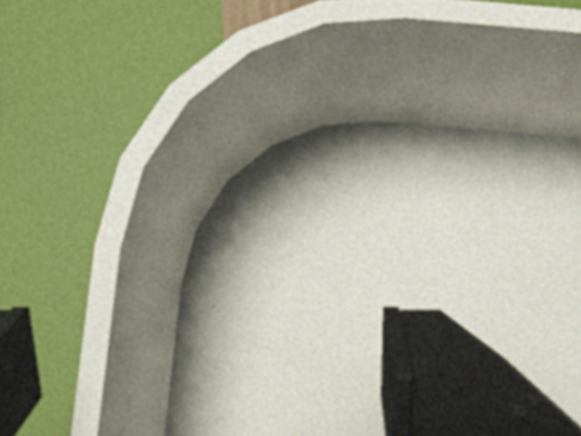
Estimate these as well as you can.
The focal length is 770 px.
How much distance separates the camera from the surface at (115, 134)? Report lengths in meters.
Around 0.180 m.

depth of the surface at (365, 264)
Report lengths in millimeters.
Around 169 mm.

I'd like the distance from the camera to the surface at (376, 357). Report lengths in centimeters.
Around 16.5 cm.

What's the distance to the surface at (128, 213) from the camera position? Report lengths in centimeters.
Around 11.9 cm.

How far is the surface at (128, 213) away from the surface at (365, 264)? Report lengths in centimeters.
Around 6.5 cm.

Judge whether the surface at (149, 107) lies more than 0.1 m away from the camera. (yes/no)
Yes.

